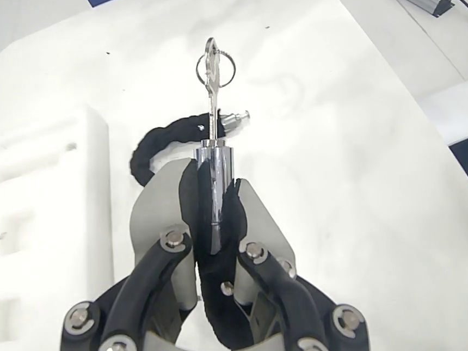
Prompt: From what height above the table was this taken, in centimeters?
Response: 27.0 centimeters.

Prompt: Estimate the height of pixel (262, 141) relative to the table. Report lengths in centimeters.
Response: 0.0 centimeters.

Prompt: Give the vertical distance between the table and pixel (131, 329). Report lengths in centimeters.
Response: 20.1 centimeters.

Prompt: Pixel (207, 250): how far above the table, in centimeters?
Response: 15.8 centimeters.

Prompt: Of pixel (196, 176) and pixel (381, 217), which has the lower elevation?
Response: Pixel (381, 217).

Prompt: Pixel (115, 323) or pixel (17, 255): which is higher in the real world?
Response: Pixel (115, 323).

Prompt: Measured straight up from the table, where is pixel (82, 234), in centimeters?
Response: 3.5 centimeters.

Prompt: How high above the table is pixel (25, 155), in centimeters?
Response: 2.6 centimeters.

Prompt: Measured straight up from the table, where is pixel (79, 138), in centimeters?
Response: 3.3 centimeters.

